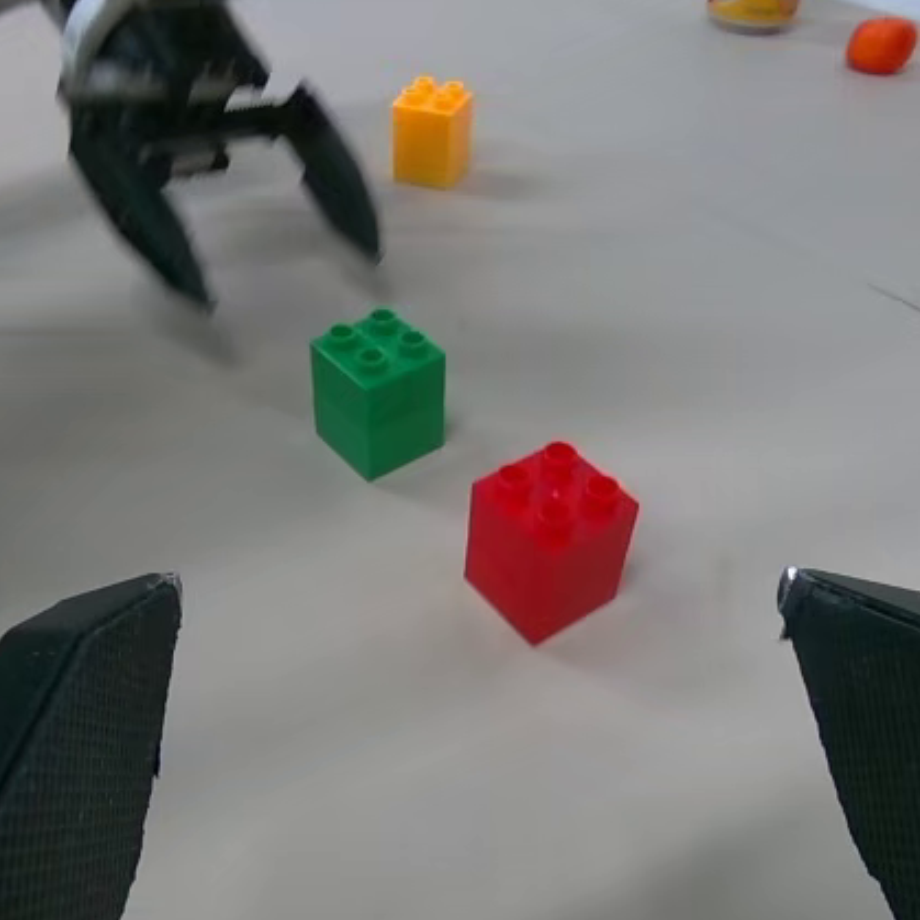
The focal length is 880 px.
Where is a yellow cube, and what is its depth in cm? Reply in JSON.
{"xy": [433, 130], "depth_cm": 39.7}
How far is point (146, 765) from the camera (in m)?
0.088
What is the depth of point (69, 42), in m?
0.277
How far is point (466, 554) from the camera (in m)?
0.233
